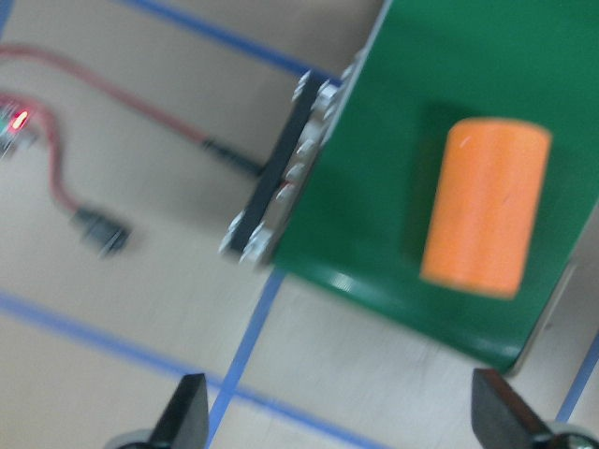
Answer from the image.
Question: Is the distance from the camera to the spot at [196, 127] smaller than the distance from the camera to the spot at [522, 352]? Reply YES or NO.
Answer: NO.

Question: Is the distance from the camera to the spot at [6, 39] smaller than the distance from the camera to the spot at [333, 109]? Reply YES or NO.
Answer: NO.

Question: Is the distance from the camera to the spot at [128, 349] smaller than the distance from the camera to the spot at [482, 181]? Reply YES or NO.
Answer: NO.

